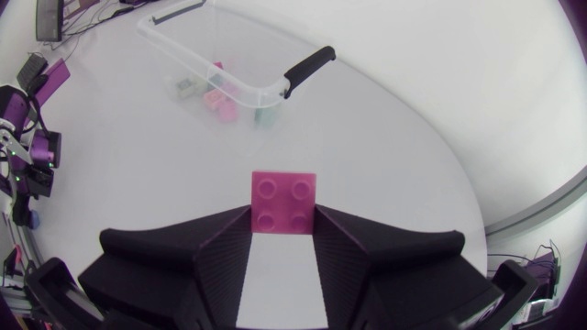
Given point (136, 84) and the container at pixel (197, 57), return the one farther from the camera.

point (136, 84)

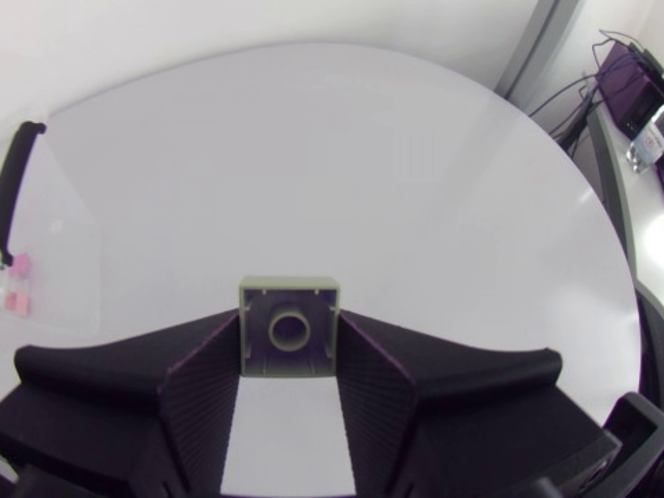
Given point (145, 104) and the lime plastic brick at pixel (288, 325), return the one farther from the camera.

point (145, 104)

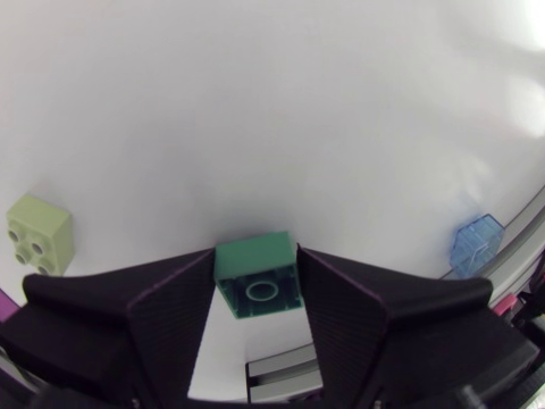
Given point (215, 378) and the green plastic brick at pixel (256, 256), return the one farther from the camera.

point (215, 378)

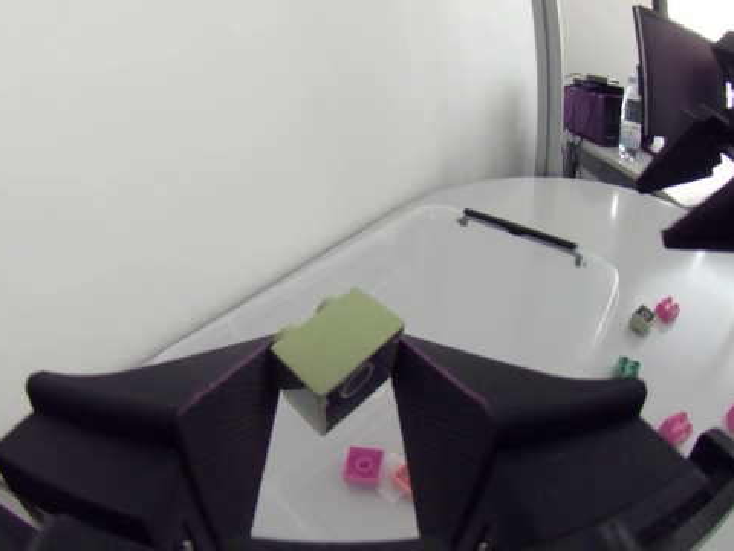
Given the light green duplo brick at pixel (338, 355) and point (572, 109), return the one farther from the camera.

point (572, 109)

